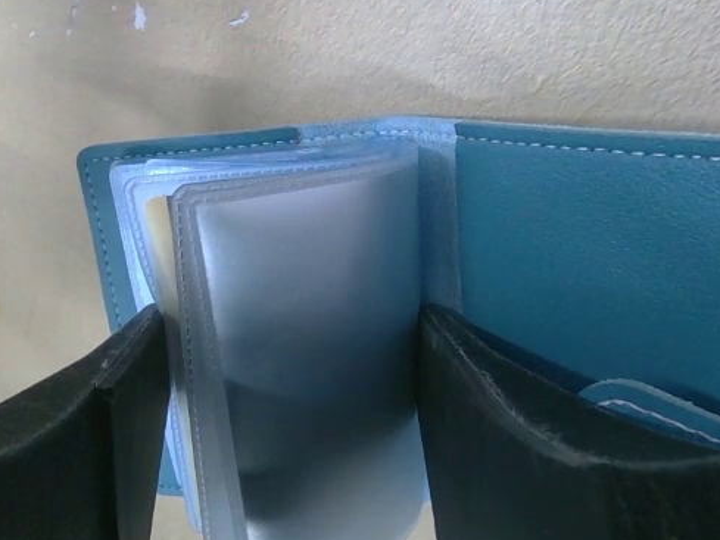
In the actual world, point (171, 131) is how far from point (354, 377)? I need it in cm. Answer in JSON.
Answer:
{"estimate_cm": 9.9}
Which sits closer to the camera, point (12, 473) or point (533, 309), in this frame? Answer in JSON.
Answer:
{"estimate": "point (12, 473)"}
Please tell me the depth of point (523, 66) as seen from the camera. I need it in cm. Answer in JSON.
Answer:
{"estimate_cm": 12.6}
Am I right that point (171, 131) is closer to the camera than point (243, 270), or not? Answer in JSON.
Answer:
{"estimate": false}
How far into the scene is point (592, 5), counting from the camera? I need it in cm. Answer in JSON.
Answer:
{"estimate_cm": 11.6}
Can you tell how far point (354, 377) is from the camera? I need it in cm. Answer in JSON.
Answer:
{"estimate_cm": 12.4}
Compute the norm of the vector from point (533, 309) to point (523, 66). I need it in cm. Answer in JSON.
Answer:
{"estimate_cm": 4.8}
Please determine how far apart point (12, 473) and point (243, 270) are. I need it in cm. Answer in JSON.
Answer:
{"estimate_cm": 5.4}
